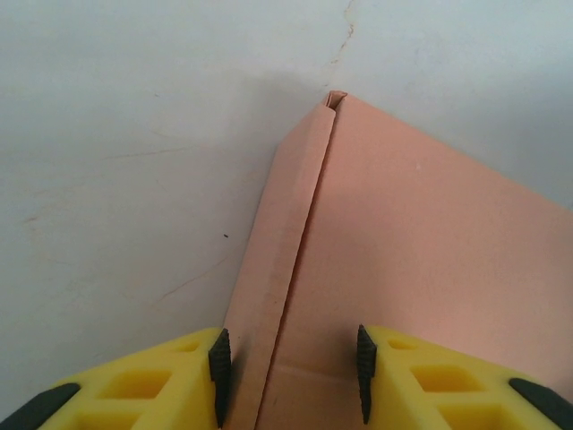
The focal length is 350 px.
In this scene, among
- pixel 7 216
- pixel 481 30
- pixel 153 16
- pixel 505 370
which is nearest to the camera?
pixel 505 370

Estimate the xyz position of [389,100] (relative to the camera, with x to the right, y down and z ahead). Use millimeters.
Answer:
(46, -51, 159)

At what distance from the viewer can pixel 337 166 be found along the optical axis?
108mm

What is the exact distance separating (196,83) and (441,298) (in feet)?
0.376

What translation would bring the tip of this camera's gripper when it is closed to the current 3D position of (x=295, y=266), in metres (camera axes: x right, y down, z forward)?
(0.001, -0.020, 0.006)

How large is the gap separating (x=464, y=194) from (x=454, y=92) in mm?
73

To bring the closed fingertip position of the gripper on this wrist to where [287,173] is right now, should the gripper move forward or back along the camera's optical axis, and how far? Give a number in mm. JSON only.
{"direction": "forward", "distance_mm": 20}

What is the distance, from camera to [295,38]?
5.69 inches

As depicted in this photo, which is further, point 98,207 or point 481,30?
point 481,30

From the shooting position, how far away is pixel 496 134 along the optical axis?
0.182m

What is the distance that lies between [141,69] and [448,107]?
13.9 centimetres

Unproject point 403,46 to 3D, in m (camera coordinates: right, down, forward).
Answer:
(0.055, -0.080, 0.166)

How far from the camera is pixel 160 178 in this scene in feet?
0.389

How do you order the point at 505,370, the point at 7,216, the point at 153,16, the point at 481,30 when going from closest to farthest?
the point at 505,370, the point at 7,216, the point at 153,16, the point at 481,30

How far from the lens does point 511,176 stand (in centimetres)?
18.3

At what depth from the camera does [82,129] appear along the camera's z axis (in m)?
0.112

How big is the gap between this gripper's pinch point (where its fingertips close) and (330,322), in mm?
14

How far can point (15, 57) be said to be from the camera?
10.7 centimetres

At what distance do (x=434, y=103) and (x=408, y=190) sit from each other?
7.4 cm

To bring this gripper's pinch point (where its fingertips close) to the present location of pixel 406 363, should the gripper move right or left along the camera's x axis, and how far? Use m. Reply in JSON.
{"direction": "right", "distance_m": 0.022}

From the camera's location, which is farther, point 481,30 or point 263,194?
point 481,30

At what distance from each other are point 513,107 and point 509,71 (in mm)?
21

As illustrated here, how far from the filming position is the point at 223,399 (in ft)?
0.286

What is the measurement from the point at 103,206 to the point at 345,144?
0.259 ft

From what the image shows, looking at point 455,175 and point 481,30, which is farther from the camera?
point 481,30

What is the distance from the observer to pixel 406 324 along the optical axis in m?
0.112

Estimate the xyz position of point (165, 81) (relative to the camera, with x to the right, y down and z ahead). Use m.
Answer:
(-0.043, -0.047, 0.123)
